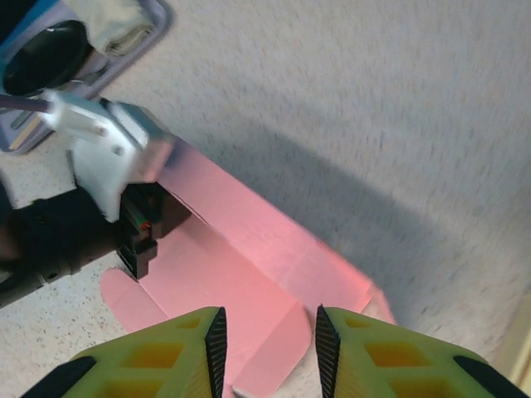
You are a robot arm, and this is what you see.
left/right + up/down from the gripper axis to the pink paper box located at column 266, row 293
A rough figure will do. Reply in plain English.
It's 2 mm left and 138 mm down in the gripper's frame.
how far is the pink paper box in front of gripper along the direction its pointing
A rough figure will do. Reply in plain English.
That'd be 166 mm.
